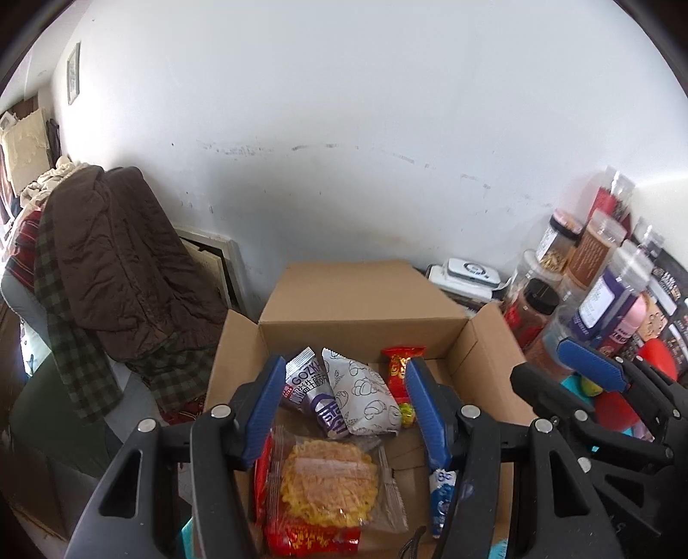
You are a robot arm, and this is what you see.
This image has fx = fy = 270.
1. What's the depth to point <141, 354>? Answer in a sentence.
Point <141, 354> sits about 0.467 m away.
2. Compute the depth difference, point <160, 355> minus point <490, 407>. Answer in a sentence.
Point <160, 355> is farther by 0.295 m.
3. Say the depth of point <281, 441>. Tell me briefly.
0.203 m, roughly.
4. please estimate depth for point <166, 385>
Answer in a sentence.
I'd estimate 0.499 m.
5. What is the depth value of point <183, 317>? Tell me briefly.
Roughly 0.589 m from the viewpoint.
6. What is the Euclidean distance between point <281, 441> and point <160, 355>? Answer in a sentence.
That's roughly 0.501 m.
7. Point <330, 500> closer than 0.3 m to the lens?
Yes.
